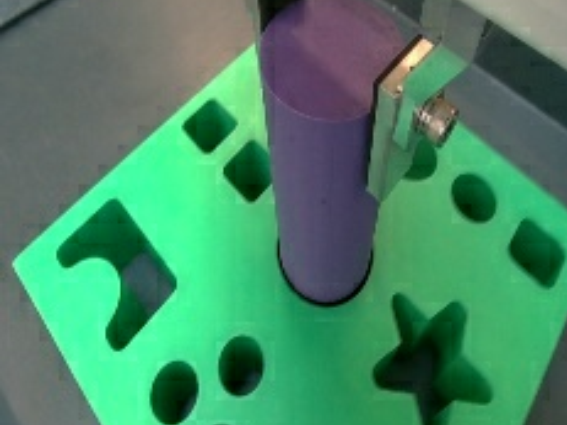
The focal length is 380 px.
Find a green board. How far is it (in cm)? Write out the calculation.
Position in the image: (224, 391)
Endpoints: (59, 218), (528, 409)
Apparent span = √((528 − 59)² + (409 − 218)²) = 506 px
Actual span ≈ 25.2 cm
Depth = focal length × actual span ÷ apparent span = 380 × 25.2 ÷ 506 = 18.9 cm
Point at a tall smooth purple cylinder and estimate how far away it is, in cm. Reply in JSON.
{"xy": [322, 57], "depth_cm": 12.3}
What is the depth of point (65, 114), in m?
0.31
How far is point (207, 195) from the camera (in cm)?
22.1
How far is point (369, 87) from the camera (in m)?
0.12
